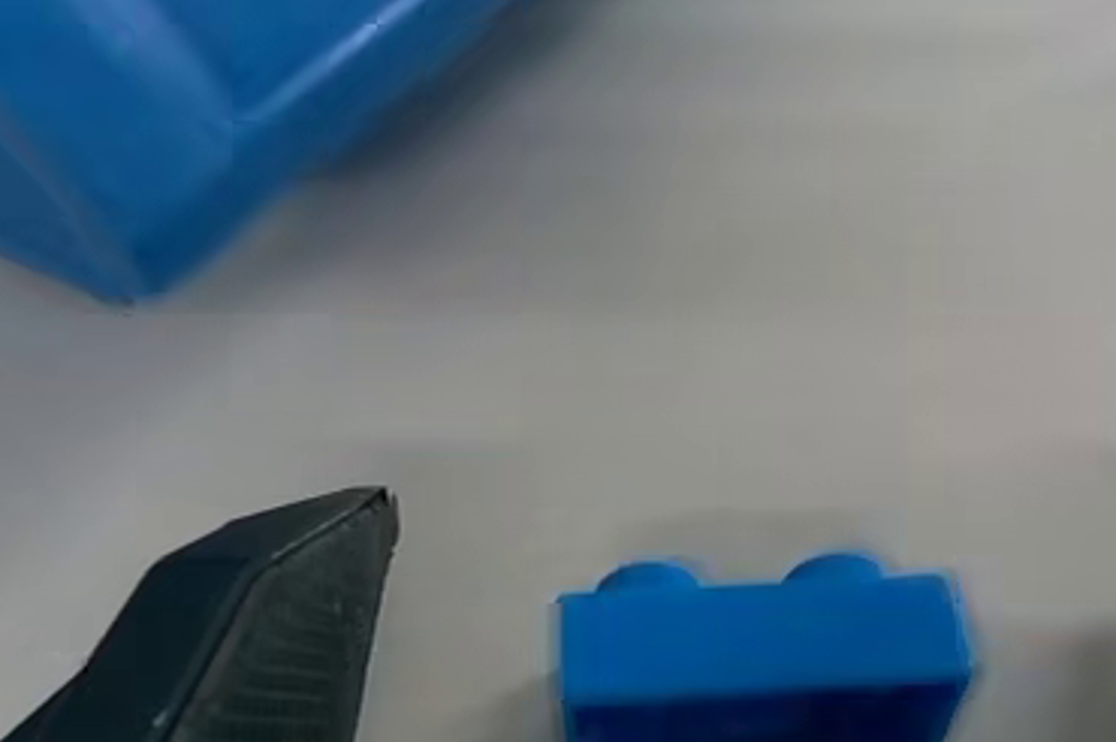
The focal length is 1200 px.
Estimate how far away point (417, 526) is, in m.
0.11
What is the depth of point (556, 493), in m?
0.12
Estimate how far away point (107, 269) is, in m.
0.11
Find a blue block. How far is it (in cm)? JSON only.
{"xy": [824, 671], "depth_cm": 9.1}
